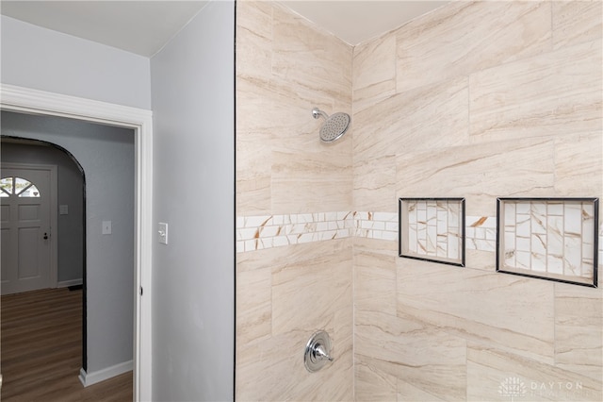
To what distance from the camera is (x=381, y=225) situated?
164 cm

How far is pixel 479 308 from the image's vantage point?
1.32 metres

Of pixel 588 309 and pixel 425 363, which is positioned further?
pixel 425 363

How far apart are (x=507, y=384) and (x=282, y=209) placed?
1124 millimetres

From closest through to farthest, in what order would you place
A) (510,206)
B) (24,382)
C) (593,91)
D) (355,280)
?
1. (593,91)
2. (510,206)
3. (355,280)
4. (24,382)

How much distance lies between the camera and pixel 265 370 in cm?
135

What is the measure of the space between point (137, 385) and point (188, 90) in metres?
1.62

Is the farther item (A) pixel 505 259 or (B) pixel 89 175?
(B) pixel 89 175

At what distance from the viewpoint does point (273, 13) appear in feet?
4.52

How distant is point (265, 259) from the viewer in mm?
1357

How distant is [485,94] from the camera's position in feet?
4.22

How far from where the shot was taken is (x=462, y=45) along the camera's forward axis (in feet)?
4.45

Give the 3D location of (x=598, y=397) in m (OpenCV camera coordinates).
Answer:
(0.98, 0.65, 1.05)

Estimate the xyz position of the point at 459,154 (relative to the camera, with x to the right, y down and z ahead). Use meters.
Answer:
(0.67, -0.20, 1.35)

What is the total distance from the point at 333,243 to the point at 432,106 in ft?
2.65

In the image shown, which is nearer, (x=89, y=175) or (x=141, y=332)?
(x=141, y=332)

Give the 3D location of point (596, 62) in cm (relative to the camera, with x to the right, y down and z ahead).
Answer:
(97, -45, 105)

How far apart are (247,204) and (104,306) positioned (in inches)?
81.0

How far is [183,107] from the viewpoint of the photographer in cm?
155

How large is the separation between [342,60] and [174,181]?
108 centimetres

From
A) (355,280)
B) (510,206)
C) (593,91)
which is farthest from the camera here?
(355,280)

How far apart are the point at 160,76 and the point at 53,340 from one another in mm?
3092

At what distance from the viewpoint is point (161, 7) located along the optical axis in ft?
4.55
